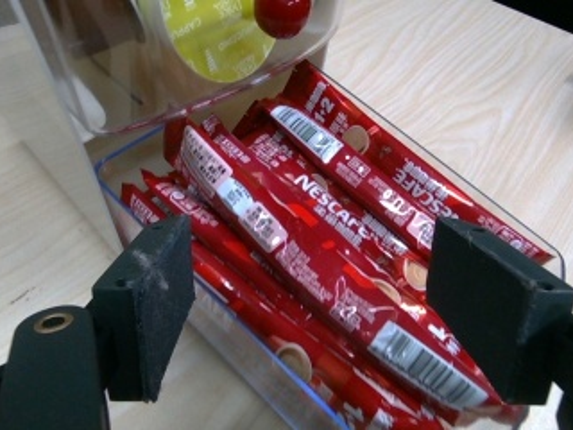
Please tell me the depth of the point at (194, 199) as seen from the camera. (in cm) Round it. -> 15 cm, roughly.
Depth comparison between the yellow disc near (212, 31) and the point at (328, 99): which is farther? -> The point at (328, 99) is further away.
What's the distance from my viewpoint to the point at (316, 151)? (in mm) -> The camera is 174 mm from the point at (316, 151).
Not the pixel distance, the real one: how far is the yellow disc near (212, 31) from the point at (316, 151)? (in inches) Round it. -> I'd say 3 in.
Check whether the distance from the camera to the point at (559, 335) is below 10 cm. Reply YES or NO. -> YES
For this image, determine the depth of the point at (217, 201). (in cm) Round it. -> Estimated at 14 cm.
